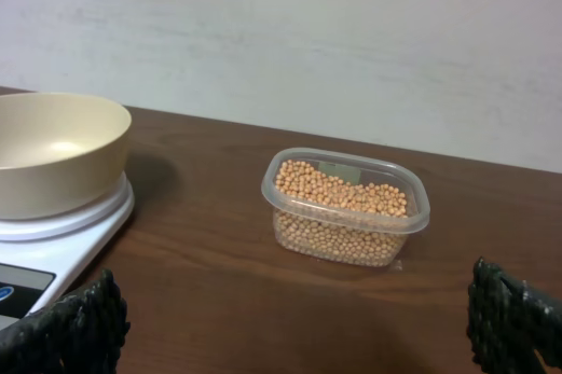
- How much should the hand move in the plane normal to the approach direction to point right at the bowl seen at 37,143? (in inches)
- Left by 10.7 in, then down by 1.9 in
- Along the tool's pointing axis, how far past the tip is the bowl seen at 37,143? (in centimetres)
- 27.9 cm
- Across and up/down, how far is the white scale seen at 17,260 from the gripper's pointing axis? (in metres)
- Left by 0.218 m, then down by 0.103 m
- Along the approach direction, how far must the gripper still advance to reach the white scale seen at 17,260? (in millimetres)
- 152 mm
